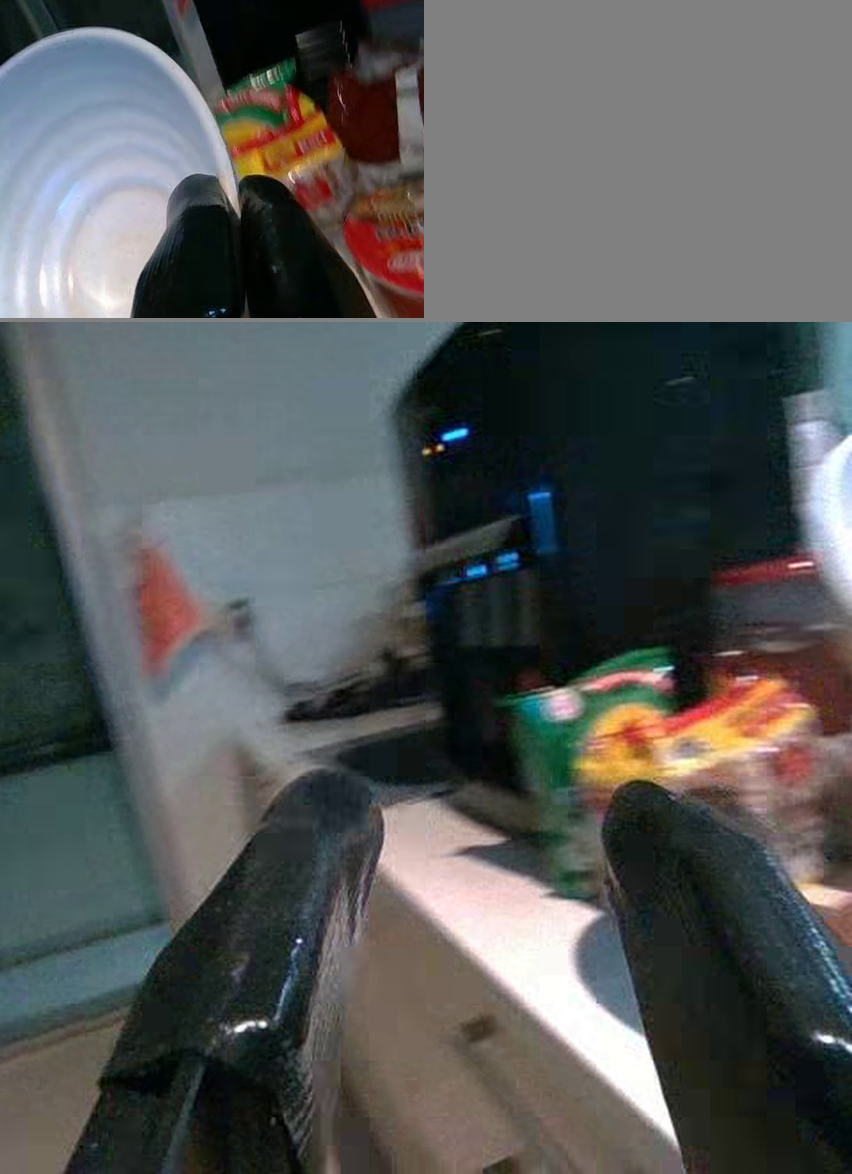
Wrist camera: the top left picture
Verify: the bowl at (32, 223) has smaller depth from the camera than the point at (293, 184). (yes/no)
yes
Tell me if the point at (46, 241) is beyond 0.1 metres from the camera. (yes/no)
yes
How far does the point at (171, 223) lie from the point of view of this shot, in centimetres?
8.0
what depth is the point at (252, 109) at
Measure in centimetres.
41.1
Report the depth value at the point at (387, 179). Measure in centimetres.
31.6
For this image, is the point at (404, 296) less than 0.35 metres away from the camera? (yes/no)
yes
